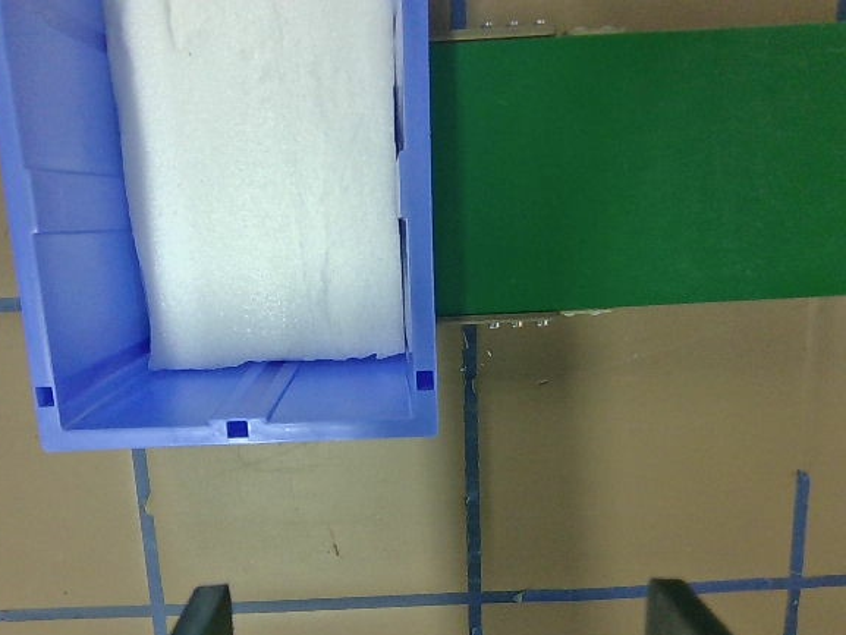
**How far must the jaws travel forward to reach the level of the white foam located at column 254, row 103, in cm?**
27.0 centimetres

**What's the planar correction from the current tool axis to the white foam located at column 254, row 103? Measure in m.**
left by 0.091 metres; up by 0.179 metres

